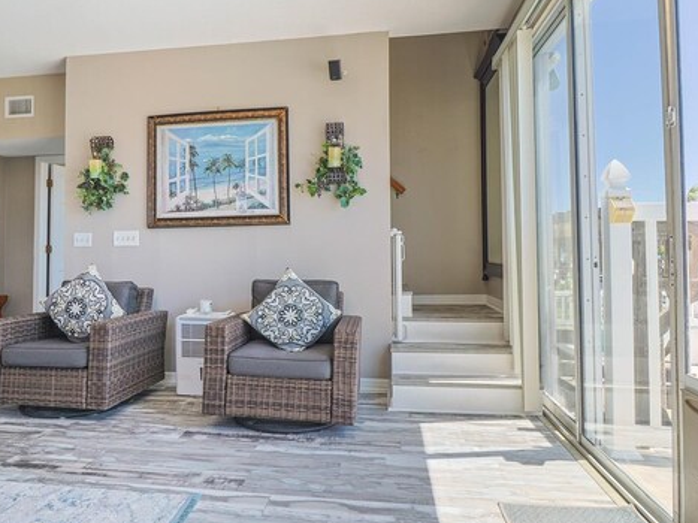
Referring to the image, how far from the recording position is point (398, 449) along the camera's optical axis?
2691 millimetres

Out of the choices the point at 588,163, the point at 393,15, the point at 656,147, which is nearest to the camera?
the point at 656,147

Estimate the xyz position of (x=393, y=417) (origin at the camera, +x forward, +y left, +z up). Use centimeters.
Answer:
(321, -28, -104)

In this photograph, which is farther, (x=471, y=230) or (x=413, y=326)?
(x=471, y=230)

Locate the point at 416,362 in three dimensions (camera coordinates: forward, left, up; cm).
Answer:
(361, -49, -75)

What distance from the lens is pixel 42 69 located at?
13.5 ft

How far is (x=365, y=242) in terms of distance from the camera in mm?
3755

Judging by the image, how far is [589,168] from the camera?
8.52ft

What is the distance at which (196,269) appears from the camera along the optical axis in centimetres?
386

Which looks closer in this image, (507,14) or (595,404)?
(595,404)

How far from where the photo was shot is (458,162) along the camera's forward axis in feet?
17.0

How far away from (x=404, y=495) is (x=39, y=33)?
13.6ft

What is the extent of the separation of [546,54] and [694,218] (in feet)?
6.17

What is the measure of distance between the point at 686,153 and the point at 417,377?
2.25 meters

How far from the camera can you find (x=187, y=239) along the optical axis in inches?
152

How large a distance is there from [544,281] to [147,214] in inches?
124

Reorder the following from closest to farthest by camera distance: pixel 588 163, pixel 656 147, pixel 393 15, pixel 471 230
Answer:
1. pixel 656 147
2. pixel 588 163
3. pixel 393 15
4. pixel 471 230

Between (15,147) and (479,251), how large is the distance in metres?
5.10

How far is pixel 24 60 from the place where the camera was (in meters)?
3.90

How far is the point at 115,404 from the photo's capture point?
2.97 metres

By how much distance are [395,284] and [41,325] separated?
2.72 m

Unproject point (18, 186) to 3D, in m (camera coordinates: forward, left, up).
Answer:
(5.06, 3.88, 0.88)

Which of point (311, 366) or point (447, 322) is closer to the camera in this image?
point (311, 366)
